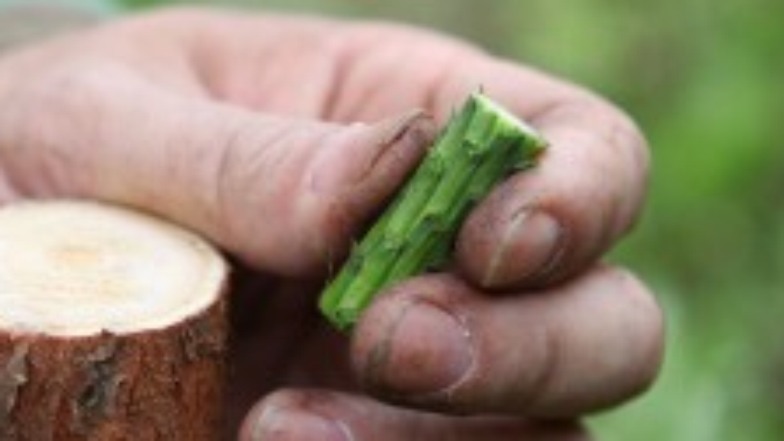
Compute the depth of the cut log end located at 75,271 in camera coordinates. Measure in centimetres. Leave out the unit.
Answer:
52
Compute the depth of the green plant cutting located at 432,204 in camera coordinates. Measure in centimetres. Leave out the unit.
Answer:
51
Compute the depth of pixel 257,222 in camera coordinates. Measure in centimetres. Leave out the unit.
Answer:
53
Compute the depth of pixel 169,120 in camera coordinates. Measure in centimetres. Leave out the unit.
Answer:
54
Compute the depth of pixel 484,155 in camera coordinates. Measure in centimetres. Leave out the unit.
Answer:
50
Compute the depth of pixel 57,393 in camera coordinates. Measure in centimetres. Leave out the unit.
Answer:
51
